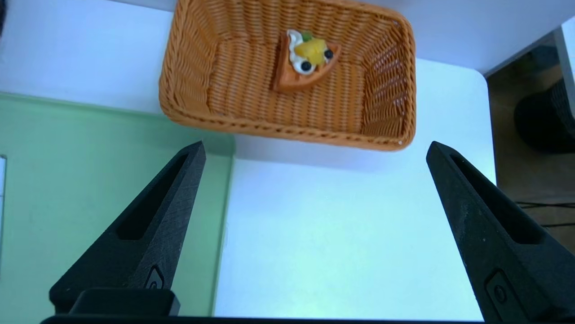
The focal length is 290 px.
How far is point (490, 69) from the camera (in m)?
0.50
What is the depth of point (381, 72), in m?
0.41
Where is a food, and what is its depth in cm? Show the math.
Pixel: (308, 54)
Opposite edges: (279, 59), (332, 68)
Apparent size = sqrt((332 - 279)^2 + (68 - 59)^2) = 54 px
Physical size ≈ 7.2 cm
Distance = focal length * physical size / apparent size = 290 * 7.2 / 54 = 38.7 cm
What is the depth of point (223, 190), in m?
0.38
